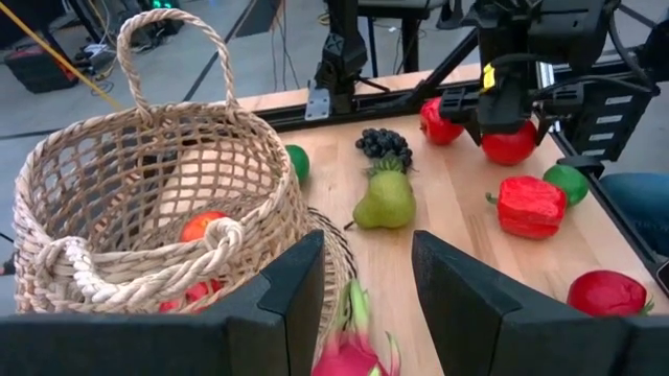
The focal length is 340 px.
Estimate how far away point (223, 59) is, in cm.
40.7
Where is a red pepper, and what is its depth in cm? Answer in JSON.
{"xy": [530, 202], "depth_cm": 41.7}
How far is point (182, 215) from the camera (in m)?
0.549
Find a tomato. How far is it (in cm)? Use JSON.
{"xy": [507, 147], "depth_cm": 51.3}
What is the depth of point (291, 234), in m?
0.331
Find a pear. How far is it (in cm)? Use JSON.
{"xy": [384, 209], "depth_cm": 46.4}
